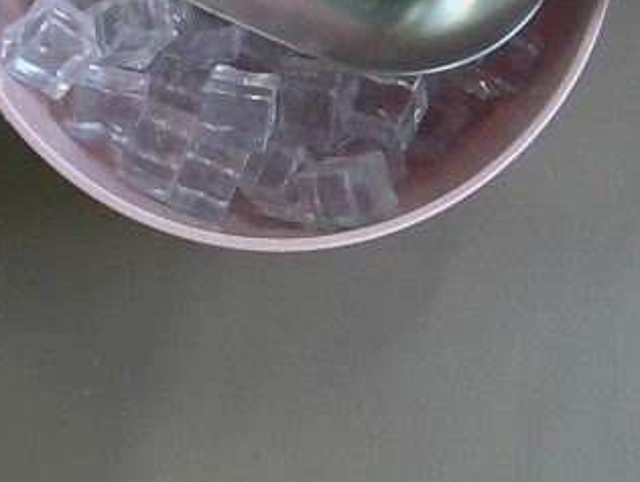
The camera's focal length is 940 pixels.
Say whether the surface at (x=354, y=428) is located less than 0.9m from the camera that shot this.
yes
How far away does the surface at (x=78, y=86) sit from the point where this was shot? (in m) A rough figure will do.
about 0.31m
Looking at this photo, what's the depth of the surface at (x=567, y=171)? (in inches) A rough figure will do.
about 15in
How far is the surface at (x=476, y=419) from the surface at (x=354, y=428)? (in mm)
about 47mm
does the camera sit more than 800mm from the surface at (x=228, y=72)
no
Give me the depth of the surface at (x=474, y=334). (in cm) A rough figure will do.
about 37cm
